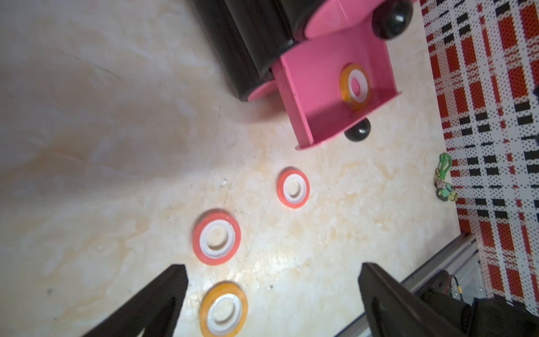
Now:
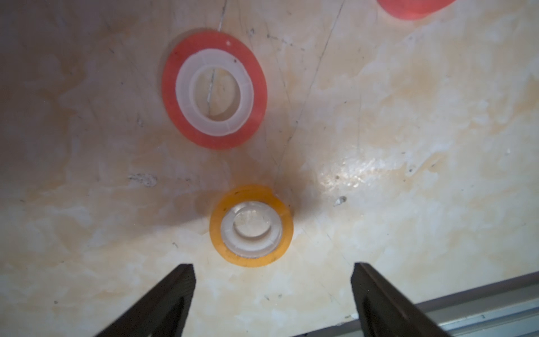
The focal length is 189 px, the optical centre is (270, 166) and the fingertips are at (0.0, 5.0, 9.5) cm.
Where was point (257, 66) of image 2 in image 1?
[237, 224]
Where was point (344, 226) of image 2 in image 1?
[272, 303]
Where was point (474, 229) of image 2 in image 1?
[328, 296]
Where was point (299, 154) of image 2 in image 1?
[251, 264]
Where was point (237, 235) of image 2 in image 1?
[214, 321]
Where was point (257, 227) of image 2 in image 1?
[225, 313]
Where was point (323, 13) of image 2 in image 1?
[262, 204]
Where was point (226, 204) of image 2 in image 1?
[212, 298]
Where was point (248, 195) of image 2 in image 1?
[225, 290]
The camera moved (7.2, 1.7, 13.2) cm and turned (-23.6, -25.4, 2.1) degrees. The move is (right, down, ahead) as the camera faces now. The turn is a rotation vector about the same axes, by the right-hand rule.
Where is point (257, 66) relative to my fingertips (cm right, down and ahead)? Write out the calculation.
In image 1: (237, 224)
Lens distortion: small, but non-square pixels can throw off triangulation
Depth by eye ≈ 9.6 cm
Right of the camera ≈ -0.7 cm
Down from the camera ≈ -4.8 cm
Offset = (right, down, depth) - fingertips = (-0.7, -4.8, 9.6) - (0.0, 5.0, 9.5) = (-0.7, -9.8, 0.1) cm
If I closed now, would that point be between the fingertips? no
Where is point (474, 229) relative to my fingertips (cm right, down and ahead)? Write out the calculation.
In image 1: (328, 296)
Lens distortion: small
Without the rotation = (328, 296) rotated by (23.6, 25.4, -2.1) degrees = (423, 216)
Parallax in x = 423 - 474 = -51 px
Pixels from centre = 423 - 270 = 153 px
Depth = (focal length * move right - pixels from centre * move ahead) / parallax = (189 * 7.2 - 153 * 13.2) / (-51) = (1360.8 - 2019.6) / (-51) = -658.8 / (-51) = 12.9 cm
Right of the camera ≈ 13.9 cm
Down from the camera ≈ 4.1 cm
Offset = (right, down, depth) - fingertips = (13.9, 4.1, 12.9) - (0.0, 5.0, 9.5) = (13.9, -0.9, 3.4) cm
If I closed now, would that point be between the fingertips? no
